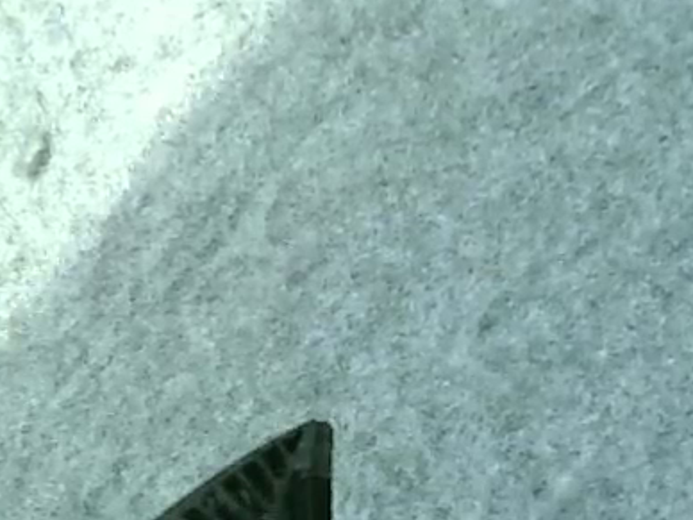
Q1. How far does the surface at (470, 427) lie from the point of view of this shot, in centimetres? Digits only.
A1. 17.7

Q2. Along the viewing direction, how far away is the surface at (667, 308), in centimetres? Digits only.
A2. 16.7

Q3. How far away does the surface at (274, 311) sit from the point where this was shot, in centimetres? Digits only.
A3. 19.2

Q4. Range to the surface at (463, 184), in centimetres? Digits only.
A4. 18.1

Q5. Is the surface at (497, 402) farther from the camera than the surface at (15, 479)? Answer yes or no.
A5. no

